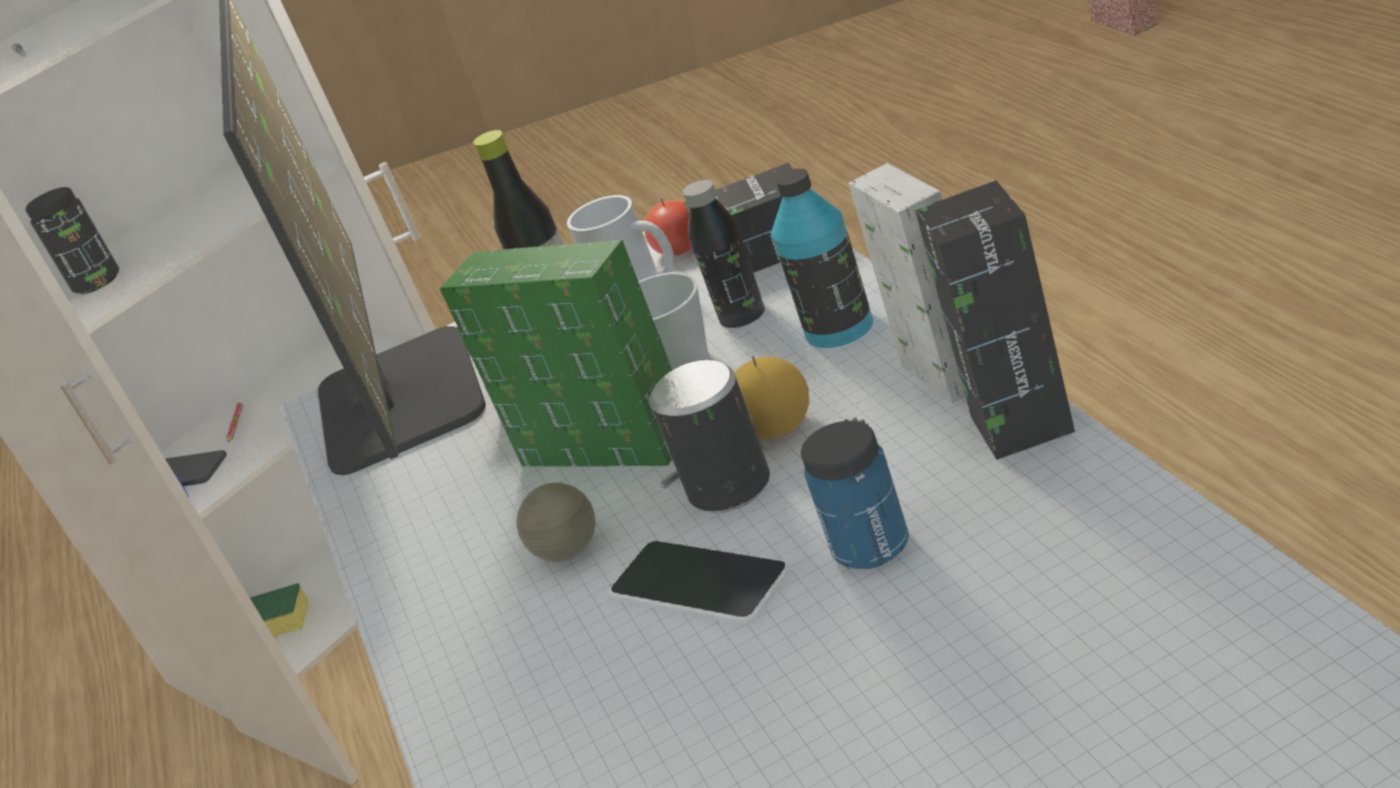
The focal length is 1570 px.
Prompt: depth from camera for the jar at (x=854, y=495)
Tell me briefly.
Response: Looks like 1.16m.

Prompt: Could you estimate how far the monitor at (x=329, y=279) is from the camera? Tell me briefly.
Response: 1.45m, roughly.

Prompt: Which sits in front relative to the camera, the bottle at (x=819, y=265) or the surface at (x=1026, y=616)? Tell me briefly.
Response: The surface at (x=1026, y=616), I think.

Prompt: is the camera less than 0.93m away from the box at (x=564, y=352)
Response: Nope.

Prompt: From this vantage point, how far off is the surface at (x=824, y=178)? Tell me briefly.
Response: 3.27m or so.

